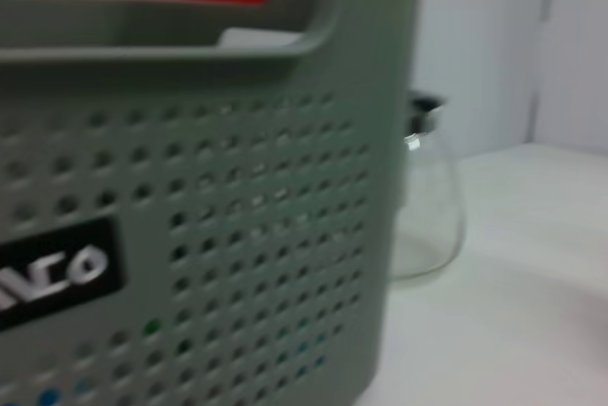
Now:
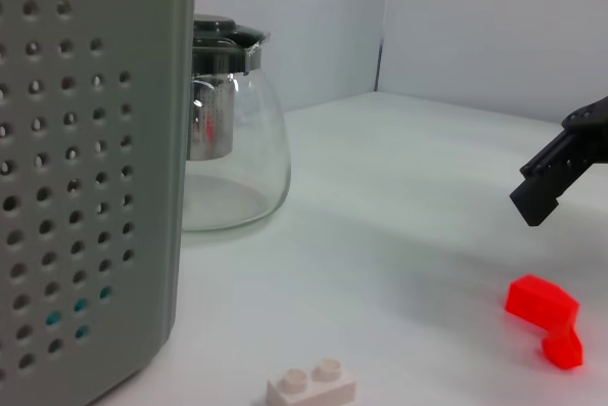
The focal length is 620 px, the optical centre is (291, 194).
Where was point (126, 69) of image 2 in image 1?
[364, 143]
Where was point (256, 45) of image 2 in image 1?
[437, 109]
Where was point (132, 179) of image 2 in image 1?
[362, 233]
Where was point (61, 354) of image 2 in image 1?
[305, 379]
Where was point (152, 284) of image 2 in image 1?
[369, 325]
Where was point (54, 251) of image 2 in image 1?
[306, 292]
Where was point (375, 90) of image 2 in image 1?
[530, 141]
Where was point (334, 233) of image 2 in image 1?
[511, 285]
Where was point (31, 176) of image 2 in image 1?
[297, 230]
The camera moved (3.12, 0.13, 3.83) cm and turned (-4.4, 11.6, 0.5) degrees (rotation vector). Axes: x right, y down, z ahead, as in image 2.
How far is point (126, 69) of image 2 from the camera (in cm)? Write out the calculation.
In image 1: (364, 143)
Lens distortion: small
With the camera's turn undone = (364, 143) rotated by (4.4, -11.6, -0.5) degrees = (237, 95)
Parallax in x = 237 - 126 = 111 px
Pixels from centre = 237 - 291 = -54 px
Depth = (focal length × move right - pixels from centre × move ahead) / parallax = (620 × 3.12 - (-54) × 3.83) / 111 = (1934.4 - (-206.82)) / 111 = 2141.22 / 111 = 19.3 cm
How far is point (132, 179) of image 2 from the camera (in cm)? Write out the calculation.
In image 1: (362, 233)
Lens distortion: small
With the camera's turn undone = (362, 233) rotated by (4.4, -11.6, -0.5) degrees = (236, 185)
Parallax in x = 236 - 132 = 104 px
Pixels from centre = 236 - 291 = -55 px
Depth = (focal length × move right - pixels from centre × move ahead) / parallax = (620 × 3.12 - (-55) × 3.83) / 104 = (1934.4 - (-210.65)) / 104 = 2145.05 / 104 = 20.6 cm
